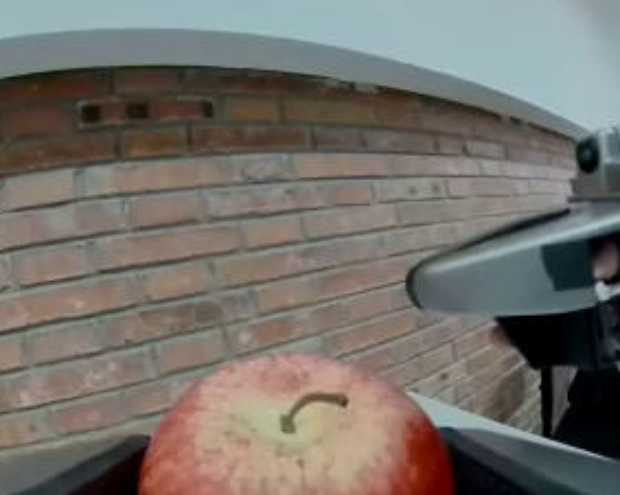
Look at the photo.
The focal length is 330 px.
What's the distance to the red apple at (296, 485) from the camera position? 0.048 m
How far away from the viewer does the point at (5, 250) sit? 0.378 m
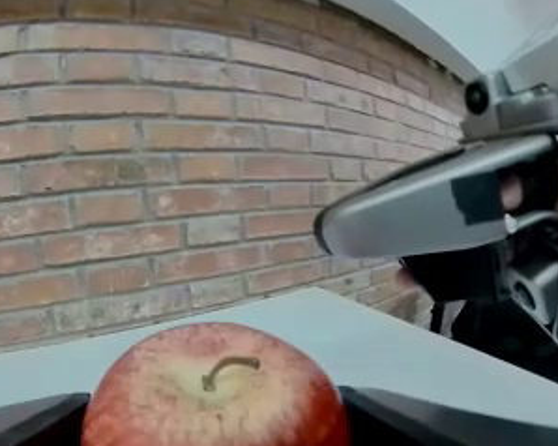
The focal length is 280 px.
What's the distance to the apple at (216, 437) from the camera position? 0.057 m
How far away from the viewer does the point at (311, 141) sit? 0.640 m
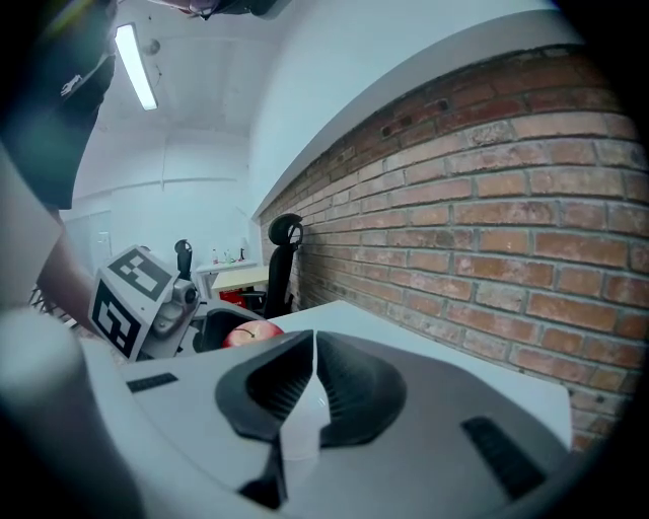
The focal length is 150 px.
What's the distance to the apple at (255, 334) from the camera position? 0.150 m
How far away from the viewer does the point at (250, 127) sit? 1.913 m
